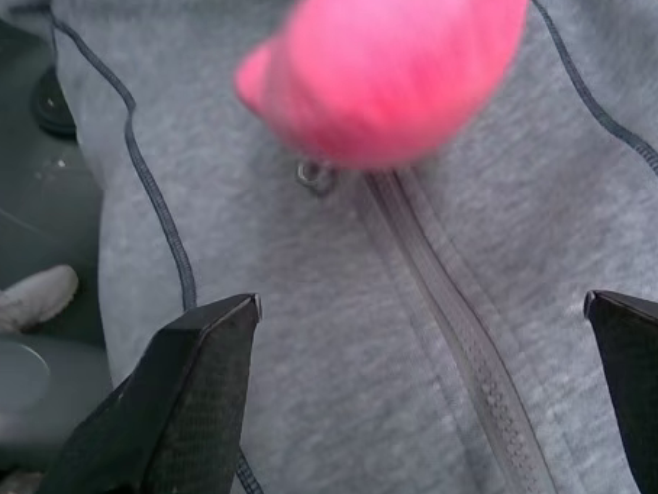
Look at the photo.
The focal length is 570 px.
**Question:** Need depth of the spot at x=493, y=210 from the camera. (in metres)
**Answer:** 0.210

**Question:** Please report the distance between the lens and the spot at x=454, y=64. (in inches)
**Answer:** 5.0

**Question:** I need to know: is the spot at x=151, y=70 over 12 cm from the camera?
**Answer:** yes

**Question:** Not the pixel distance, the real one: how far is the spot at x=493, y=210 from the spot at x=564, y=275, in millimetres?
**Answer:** 37

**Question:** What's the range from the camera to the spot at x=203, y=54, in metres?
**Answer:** 0.288

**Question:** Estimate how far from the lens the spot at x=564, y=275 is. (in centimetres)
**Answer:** 18.9

